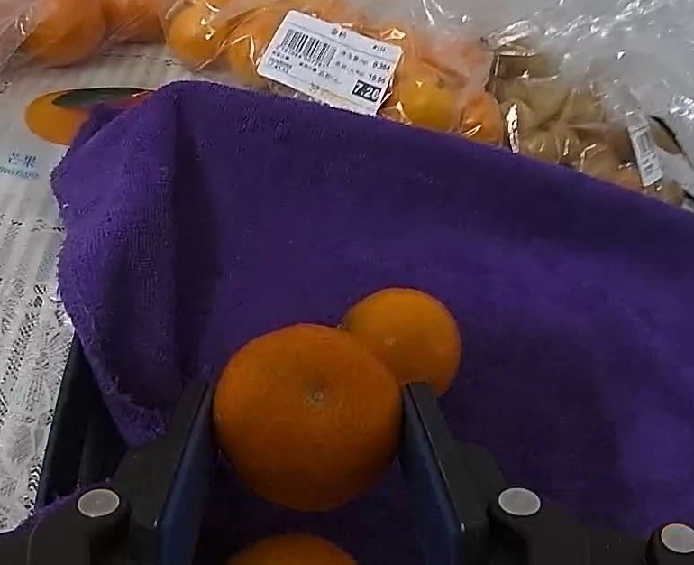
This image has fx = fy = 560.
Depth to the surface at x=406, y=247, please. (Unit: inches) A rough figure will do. 8in
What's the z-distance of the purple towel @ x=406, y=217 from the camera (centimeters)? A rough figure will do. 20cm
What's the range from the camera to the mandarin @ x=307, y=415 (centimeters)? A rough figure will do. 10cm
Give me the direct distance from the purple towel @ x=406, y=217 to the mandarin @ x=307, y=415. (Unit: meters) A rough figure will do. 0.11m
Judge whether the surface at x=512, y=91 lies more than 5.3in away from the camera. yes
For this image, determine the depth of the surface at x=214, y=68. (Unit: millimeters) 239mm
